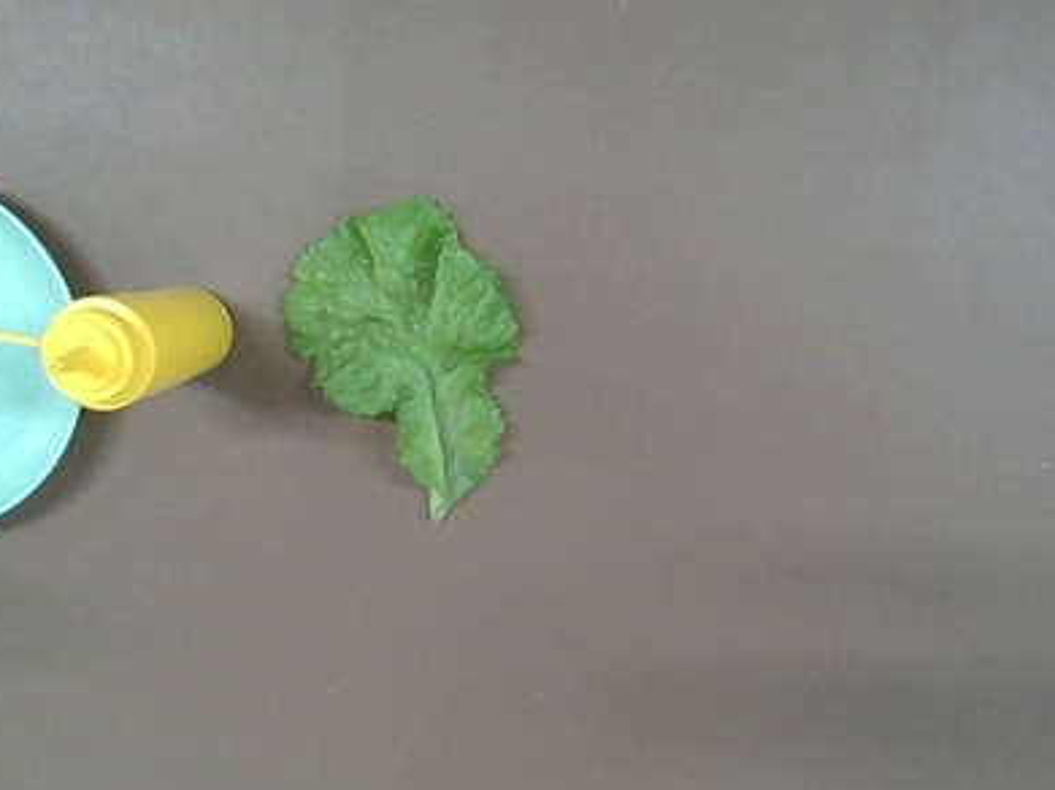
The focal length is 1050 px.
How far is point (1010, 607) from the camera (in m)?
0.596
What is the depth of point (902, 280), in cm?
56.2
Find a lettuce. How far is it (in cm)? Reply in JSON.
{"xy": [407, 342], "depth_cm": 56.0}
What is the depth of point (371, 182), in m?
0.557
